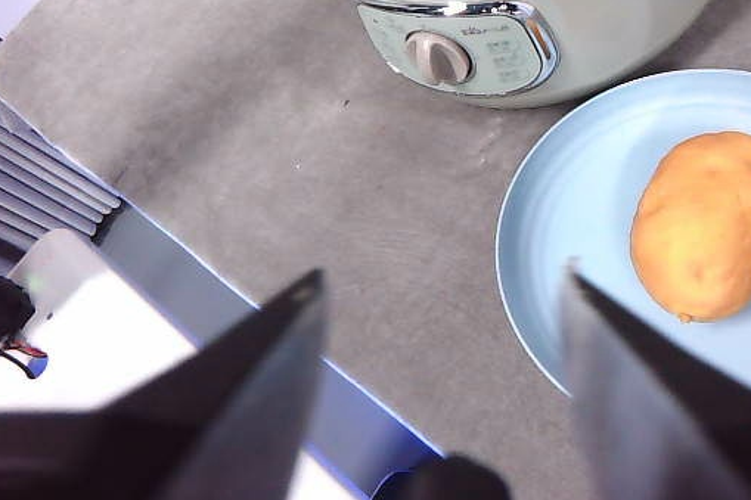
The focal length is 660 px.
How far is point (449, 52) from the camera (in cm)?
36.0
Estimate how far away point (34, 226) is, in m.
1.49
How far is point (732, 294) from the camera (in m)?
0.30
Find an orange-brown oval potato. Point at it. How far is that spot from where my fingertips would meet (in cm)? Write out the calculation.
Where the fingertips would meet: at (443, 285), depth ≈ 13.4 cm
Orange-brown oval potato: at (703, 226), depth ≈ 29.6 cm
Ahead = object depth - fingertip depth = 29.6 - 13.4 = 16.2 cm
Right of the fingertips ≈ 11.5 cm
Down from the fingertips ≈ 0.5 cm
Straight-line distance = √(ahead² + right² + down²) = √(16.2² + 11.5² + 0.5²) = 19.9 cm
